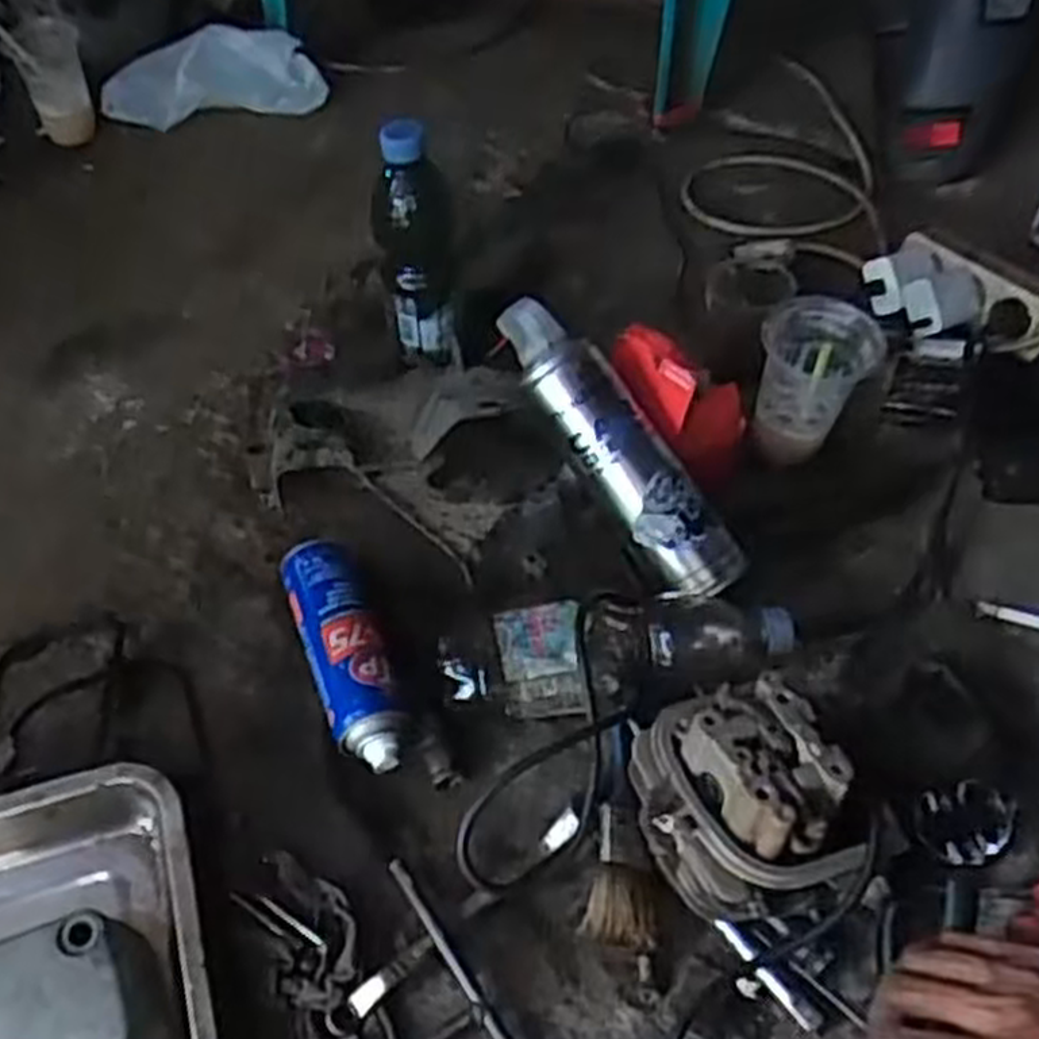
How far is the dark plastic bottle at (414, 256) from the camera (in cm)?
85.2
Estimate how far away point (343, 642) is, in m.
0.723
